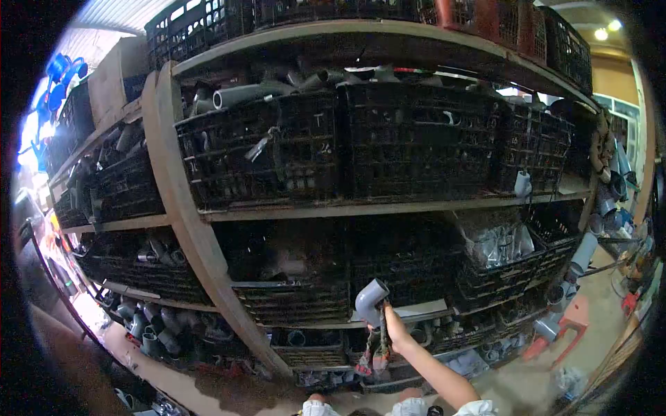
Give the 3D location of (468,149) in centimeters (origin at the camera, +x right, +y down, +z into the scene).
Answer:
(22.7, -10.7, 33.1)

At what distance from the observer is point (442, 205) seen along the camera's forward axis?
1.245 feet

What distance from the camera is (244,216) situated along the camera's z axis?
404mm

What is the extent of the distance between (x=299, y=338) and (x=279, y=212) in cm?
50.0

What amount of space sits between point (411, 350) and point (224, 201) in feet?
1.490

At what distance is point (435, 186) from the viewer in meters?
0.359

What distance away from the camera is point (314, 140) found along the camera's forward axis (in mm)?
323

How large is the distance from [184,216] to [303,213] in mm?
298

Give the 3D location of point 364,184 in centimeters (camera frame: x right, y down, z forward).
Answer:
(3.6, -4.0, 35.5)

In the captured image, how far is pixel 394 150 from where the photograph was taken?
0.335m

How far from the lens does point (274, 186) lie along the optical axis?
1.157 ft

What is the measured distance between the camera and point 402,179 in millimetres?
354

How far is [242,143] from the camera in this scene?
311mm

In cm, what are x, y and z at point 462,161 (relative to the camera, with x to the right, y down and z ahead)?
(21.6, -8.6, 34.0)

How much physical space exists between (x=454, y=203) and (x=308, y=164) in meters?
0.284

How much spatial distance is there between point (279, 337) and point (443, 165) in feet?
2.333

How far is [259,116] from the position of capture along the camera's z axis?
0.964ft
